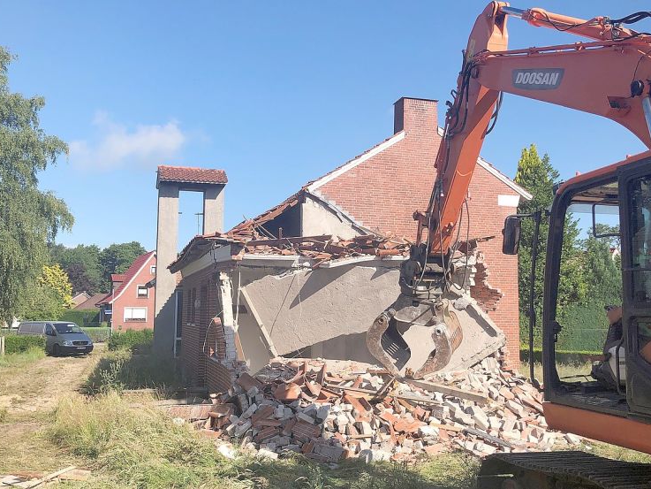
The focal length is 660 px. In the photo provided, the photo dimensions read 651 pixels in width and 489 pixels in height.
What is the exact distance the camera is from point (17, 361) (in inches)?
1031

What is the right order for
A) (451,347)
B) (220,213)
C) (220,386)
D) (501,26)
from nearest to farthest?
1. (501,26)
2. (451,347)
3. (220,386)
4. (220,213)

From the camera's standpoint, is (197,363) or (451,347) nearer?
(451,347)

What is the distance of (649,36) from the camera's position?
15.2ft

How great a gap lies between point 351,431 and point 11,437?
5541 millimetres

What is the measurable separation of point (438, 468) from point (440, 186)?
3.42m

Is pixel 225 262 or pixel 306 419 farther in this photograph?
pixel 225 262

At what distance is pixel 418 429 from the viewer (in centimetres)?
920

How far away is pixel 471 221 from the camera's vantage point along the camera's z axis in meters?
18.4

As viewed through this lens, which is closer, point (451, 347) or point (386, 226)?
point (451, 347)

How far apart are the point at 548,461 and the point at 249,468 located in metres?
4.00

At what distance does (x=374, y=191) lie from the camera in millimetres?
18008

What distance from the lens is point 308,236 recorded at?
48.8 feet

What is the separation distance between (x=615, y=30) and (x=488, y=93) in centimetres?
198

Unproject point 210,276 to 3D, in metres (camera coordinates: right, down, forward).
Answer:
(-2.56, 0.71, 14.83)

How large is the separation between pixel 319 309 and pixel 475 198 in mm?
7200

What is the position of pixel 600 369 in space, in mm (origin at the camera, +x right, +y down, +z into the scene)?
(1927, 874, 4545)

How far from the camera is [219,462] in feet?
25.9

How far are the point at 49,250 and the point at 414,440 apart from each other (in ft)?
79.4

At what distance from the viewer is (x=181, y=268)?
1892 cm

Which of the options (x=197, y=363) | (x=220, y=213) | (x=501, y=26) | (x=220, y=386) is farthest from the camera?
(x=220, y=213)

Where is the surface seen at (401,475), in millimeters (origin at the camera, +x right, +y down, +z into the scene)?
(876, 2653, 7546)

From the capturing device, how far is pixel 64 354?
3022 cm
